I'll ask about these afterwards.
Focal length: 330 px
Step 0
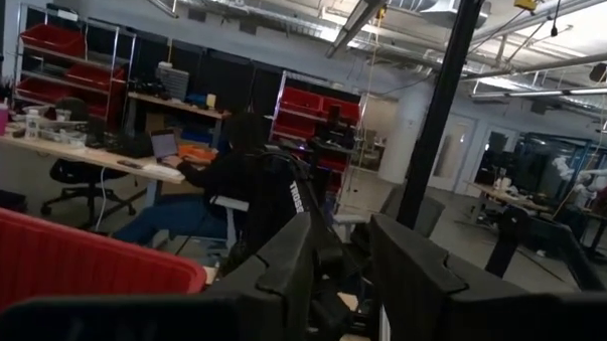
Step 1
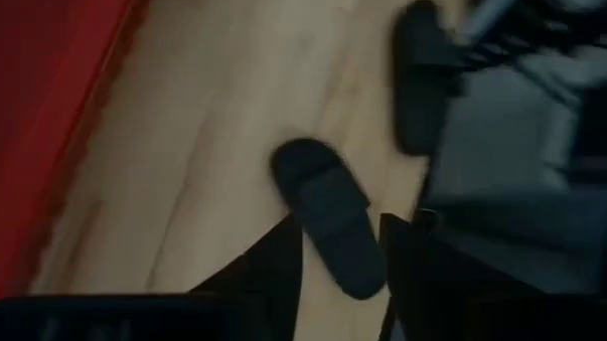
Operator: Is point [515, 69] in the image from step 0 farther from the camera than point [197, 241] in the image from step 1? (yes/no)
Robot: yes
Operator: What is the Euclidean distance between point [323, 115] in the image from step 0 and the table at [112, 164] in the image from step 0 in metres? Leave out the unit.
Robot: 2.95
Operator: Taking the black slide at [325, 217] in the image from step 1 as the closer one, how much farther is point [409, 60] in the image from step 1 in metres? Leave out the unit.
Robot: 0.08
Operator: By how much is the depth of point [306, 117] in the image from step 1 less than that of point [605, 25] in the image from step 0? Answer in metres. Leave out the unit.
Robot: 2.90
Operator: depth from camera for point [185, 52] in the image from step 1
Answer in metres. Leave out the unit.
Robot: 0.39
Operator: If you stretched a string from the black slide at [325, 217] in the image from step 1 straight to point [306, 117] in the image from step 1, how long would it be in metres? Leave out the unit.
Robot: 0.14
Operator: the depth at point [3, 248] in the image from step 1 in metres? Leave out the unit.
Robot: 0.17
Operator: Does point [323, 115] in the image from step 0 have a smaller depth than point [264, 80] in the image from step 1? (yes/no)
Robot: no
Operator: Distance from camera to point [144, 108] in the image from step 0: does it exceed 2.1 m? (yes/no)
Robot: yes
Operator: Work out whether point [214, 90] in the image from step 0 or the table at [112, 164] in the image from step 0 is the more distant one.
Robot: point [214, 90] in the image from step 0
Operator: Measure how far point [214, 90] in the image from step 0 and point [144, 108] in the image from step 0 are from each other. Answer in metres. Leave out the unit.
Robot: 0.94
